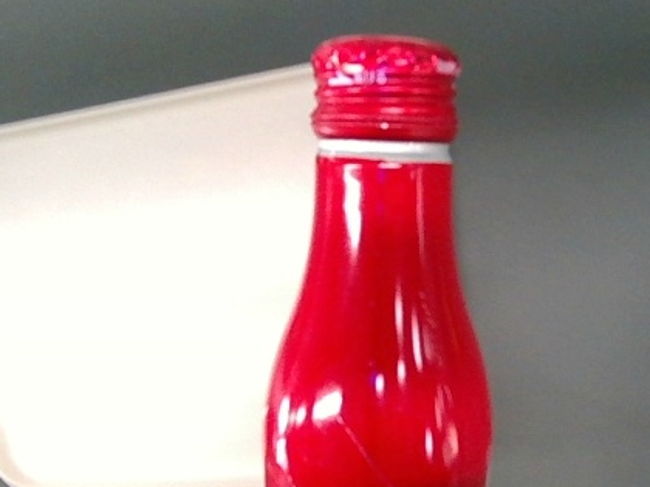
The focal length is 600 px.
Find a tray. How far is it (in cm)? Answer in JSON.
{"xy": [113, 251], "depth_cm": 38.6}
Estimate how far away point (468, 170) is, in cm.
33.0
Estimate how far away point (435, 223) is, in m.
0.113
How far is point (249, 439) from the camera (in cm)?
39.8
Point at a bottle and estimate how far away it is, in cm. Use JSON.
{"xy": [378, 405], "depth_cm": 11.0}
